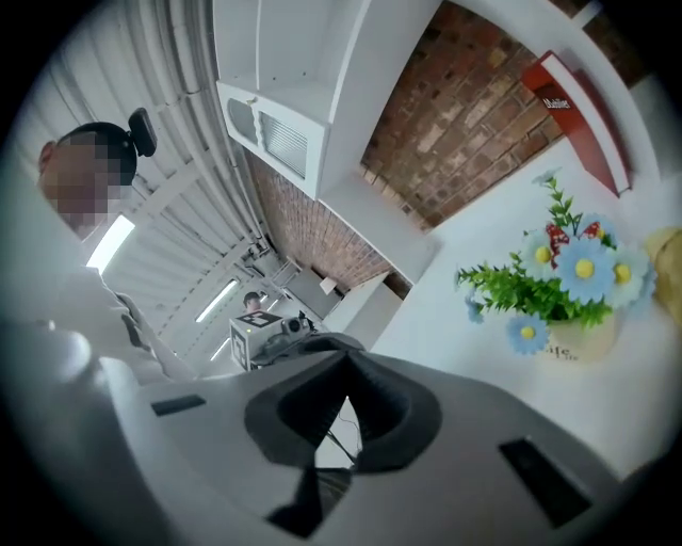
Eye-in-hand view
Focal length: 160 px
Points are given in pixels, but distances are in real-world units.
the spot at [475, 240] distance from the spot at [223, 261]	368 cm
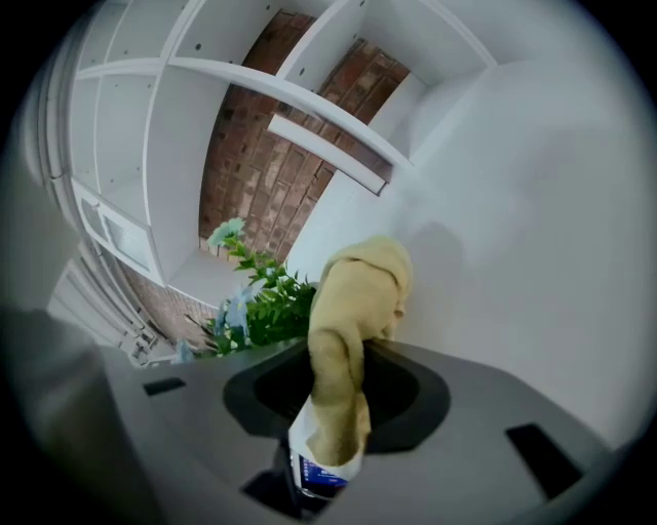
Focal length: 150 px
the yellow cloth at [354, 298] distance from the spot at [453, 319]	9 cm
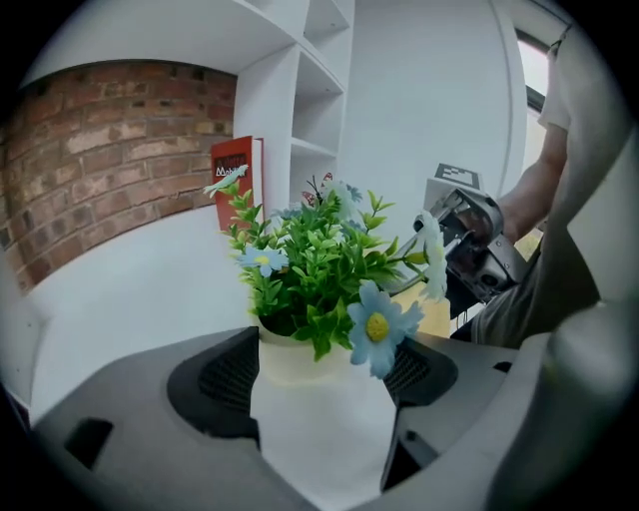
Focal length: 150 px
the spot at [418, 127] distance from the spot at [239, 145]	54 cm
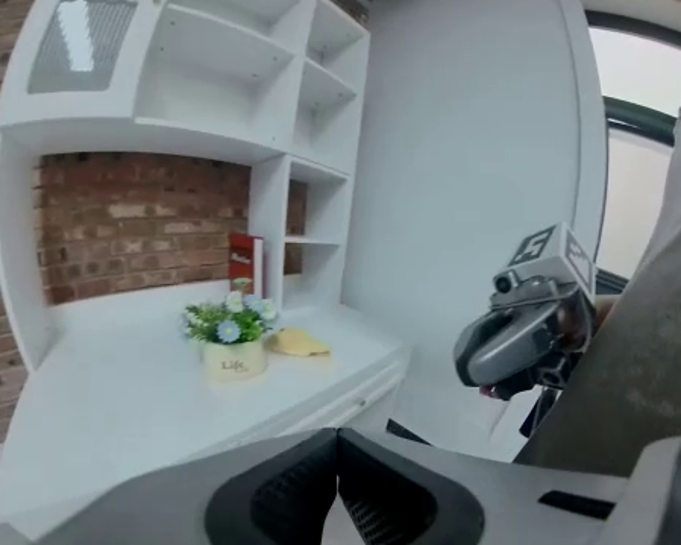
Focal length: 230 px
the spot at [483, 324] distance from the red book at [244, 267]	68 cm
